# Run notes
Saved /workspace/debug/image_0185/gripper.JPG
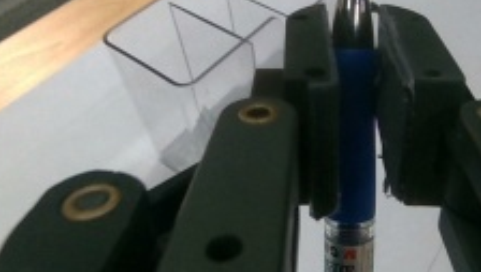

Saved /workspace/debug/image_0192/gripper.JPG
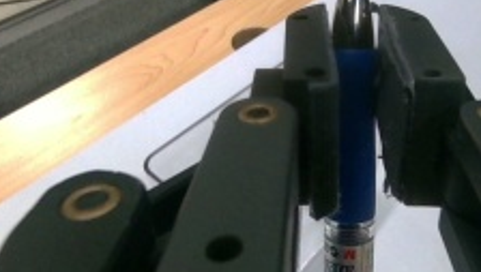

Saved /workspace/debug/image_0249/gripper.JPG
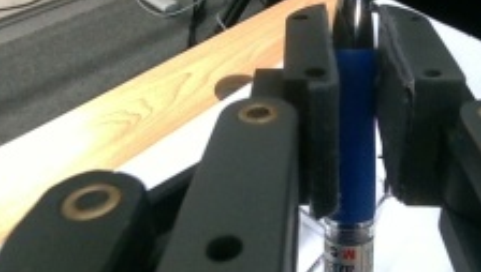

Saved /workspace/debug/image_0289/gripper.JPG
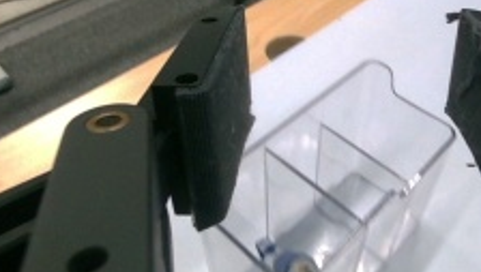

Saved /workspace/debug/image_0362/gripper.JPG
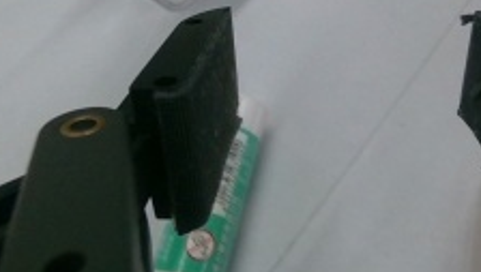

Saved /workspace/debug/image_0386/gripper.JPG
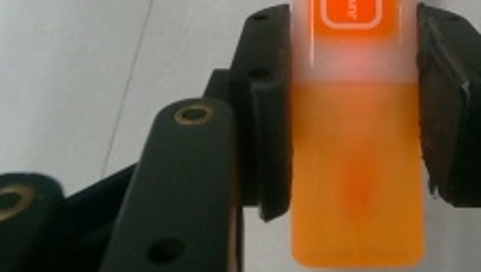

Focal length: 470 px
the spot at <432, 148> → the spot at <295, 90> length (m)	0.027
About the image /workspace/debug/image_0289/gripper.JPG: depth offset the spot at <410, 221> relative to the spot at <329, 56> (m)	-0.153
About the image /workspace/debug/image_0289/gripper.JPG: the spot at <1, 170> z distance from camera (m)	0.373
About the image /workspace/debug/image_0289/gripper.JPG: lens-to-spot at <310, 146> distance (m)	0.249
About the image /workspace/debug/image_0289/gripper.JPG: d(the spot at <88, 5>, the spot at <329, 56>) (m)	1.500
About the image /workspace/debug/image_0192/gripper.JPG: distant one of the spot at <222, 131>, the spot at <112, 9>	spot at <112, 9>
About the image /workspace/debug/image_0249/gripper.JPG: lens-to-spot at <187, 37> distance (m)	1.687
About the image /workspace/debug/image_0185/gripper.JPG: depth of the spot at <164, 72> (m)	0.277
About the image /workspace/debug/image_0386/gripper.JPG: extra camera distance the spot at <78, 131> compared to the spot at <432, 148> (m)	0.085
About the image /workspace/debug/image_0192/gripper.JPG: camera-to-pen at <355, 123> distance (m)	0.103
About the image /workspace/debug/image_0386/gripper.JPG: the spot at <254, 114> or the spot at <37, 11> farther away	spot at <37, 11>
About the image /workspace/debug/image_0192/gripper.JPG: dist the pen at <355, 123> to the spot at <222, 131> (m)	0.040
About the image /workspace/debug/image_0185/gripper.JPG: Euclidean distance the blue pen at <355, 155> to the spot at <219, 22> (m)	0.205
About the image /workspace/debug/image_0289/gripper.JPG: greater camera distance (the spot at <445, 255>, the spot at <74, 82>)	spot at <74, 82>
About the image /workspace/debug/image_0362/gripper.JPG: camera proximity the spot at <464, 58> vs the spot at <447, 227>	spot at <447, 227>
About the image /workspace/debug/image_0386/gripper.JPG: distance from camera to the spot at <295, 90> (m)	0.085
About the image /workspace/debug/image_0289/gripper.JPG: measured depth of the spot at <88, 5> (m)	1.725
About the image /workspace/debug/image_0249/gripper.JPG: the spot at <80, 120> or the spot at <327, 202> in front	spot at <327, 202>
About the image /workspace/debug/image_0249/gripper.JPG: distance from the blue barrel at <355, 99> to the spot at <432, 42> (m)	0.022
